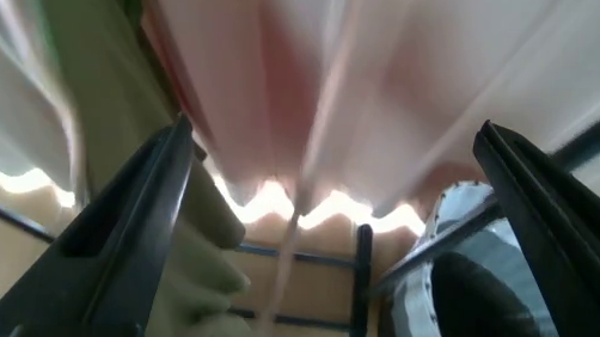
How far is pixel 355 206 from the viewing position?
1073 mm

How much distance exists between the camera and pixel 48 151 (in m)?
0.91

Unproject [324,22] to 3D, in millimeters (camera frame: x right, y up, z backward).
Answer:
(31, 187, -487)

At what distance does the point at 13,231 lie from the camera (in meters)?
1.05

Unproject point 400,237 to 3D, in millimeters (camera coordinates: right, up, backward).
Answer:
(276, -187, -1065)

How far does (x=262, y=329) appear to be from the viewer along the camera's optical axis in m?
0.95

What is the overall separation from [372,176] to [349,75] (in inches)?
14.78

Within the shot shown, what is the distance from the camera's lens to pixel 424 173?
84.6 centimetres

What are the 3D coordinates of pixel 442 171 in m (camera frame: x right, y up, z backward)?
(0.305, -0.006, -0.825)

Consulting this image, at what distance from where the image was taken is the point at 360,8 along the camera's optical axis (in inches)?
18.11

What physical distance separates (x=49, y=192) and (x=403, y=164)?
934 mm

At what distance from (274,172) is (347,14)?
1.861 feet

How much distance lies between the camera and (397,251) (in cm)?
105.8

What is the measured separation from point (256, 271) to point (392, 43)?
27.29 inches

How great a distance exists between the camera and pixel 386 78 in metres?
0.58

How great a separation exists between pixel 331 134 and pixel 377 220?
41.5 centimetres

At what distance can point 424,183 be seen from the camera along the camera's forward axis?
0.89 m

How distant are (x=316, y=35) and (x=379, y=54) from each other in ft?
0.31
